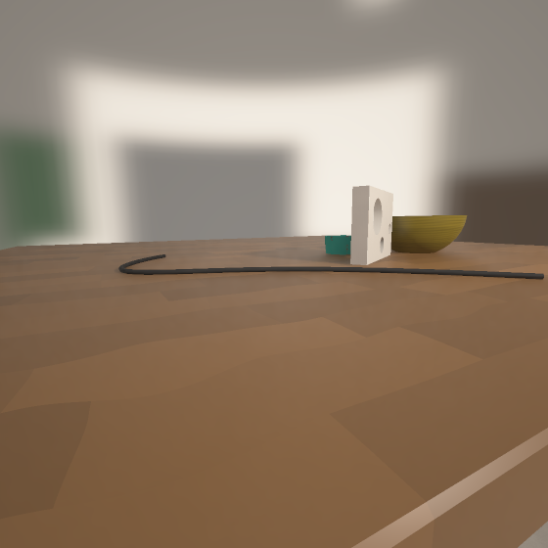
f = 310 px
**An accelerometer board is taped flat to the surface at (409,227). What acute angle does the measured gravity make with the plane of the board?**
18 degrees

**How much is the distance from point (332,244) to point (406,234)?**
11.9 cm

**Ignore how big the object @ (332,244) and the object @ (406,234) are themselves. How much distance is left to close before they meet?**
3.5 cm

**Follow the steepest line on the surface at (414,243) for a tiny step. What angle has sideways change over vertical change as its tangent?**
42 degrees

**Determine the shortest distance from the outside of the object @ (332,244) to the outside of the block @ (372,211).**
3.1 cm

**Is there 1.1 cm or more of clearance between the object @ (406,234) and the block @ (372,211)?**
no

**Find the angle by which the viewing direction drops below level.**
9 degrees

